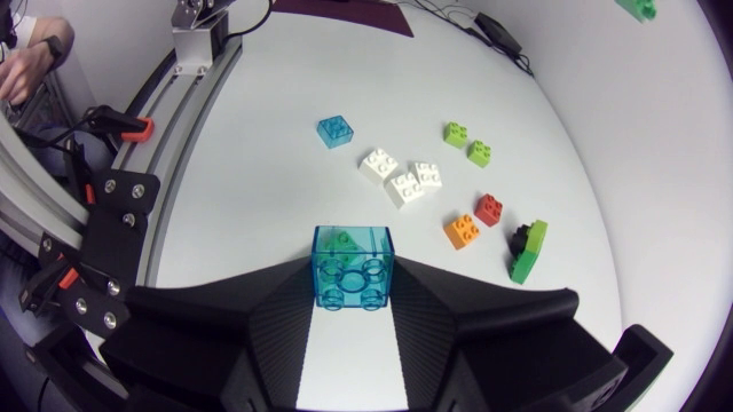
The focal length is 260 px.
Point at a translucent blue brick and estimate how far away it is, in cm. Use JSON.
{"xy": [352, 253], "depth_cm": 9.2}
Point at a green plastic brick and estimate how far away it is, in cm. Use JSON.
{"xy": [456, 135], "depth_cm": 36.0}
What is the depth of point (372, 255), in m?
0.092
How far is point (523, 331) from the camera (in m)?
0.039
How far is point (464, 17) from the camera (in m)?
0.848
